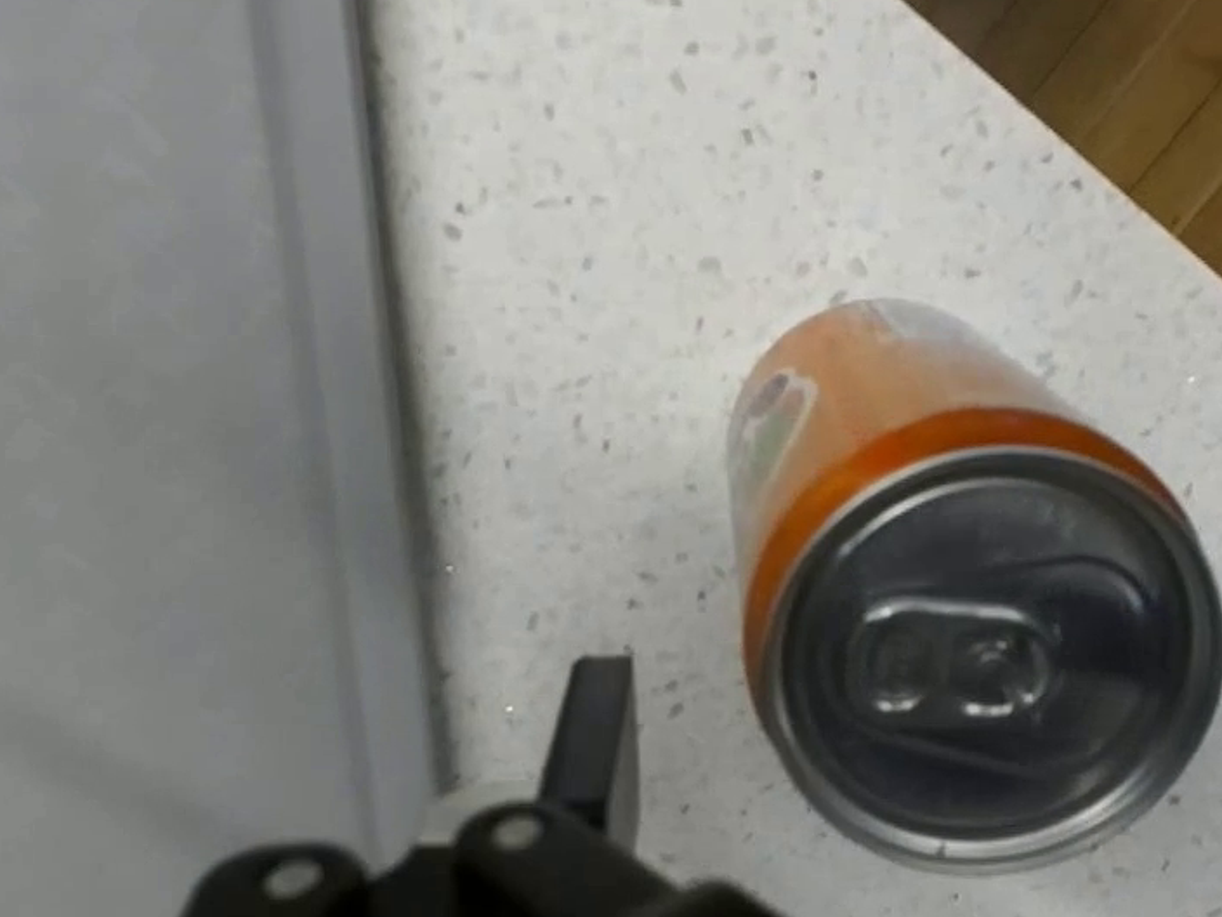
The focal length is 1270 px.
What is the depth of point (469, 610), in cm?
25.1
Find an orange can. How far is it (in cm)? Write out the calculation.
Pixel: (985, 646)
Edge pixels: (744, 599), (1207, 563)
Size in pixels = √((1207 − 744)² + (599 − 563)²) = 464 px
Real size ≈ 5.3 cm
Depth = focal length × real size ÷ size in pixels = 1270 × 5.3 ÷ 464 = 14.5 cm
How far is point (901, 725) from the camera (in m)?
0.148
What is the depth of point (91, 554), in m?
0.242
